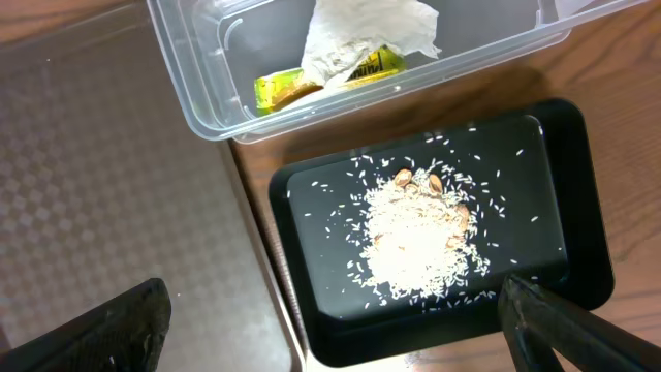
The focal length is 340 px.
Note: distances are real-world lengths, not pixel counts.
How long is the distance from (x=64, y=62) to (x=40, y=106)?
49mm

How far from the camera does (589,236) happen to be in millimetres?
302

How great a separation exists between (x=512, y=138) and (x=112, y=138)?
1.262 feet

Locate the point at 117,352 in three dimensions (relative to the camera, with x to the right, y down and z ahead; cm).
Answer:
(-5.1, 4.1, 8.0)

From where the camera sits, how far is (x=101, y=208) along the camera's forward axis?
32.8 cm

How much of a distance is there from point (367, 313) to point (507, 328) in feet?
0.862

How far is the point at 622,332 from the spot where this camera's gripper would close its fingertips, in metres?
0.064

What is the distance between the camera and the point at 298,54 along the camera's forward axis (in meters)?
0.309

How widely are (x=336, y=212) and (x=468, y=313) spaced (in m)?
0.163

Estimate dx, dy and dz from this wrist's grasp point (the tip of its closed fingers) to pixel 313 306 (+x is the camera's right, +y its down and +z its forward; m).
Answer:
(-0.014, 0.086, 0.237)

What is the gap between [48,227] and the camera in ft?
1.085

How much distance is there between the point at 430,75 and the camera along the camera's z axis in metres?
0.308

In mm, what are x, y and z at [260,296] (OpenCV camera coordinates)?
(-66, 111, 334)

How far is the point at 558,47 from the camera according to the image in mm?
311

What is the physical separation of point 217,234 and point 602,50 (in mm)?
406

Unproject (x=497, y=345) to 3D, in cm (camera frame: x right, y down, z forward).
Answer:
(17.6, 16.7, 34.4)

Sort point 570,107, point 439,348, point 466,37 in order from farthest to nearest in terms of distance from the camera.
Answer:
point 439,348, point 466,37, point 570,107

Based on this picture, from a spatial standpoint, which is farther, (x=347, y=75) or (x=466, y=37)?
(x=466, y=37)

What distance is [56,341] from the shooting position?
6.4 cm

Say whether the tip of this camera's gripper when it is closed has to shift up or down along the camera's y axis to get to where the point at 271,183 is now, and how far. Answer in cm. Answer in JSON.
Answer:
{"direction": "up", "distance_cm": 3.6}

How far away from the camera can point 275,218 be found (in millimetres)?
308

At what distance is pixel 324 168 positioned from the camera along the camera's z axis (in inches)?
12.67

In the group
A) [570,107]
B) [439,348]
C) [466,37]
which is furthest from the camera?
[439,348]

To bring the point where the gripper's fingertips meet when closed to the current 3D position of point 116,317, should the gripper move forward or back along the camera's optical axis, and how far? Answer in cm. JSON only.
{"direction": "back", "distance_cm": 1.7}

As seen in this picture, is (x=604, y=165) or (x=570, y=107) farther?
(x=604, y=165)

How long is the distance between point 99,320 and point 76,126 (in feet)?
1.070

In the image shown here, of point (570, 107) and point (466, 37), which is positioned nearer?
point (570, 107)
